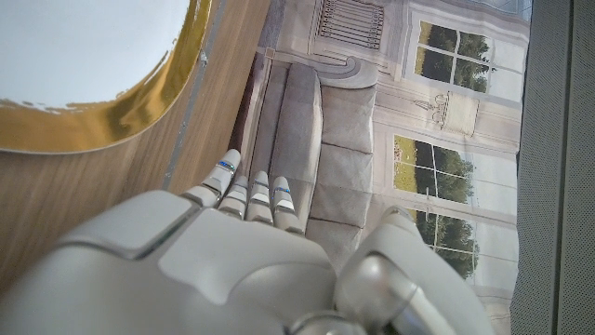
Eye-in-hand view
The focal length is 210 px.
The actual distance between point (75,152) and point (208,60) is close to 23.0 cm.
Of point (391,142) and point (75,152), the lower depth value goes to point (75,152).
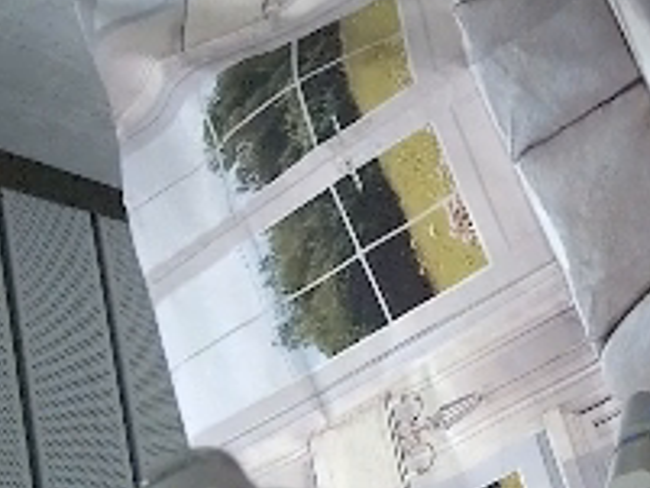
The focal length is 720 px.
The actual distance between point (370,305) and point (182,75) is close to 37.2 cm.
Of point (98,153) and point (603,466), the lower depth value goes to point (603,466).
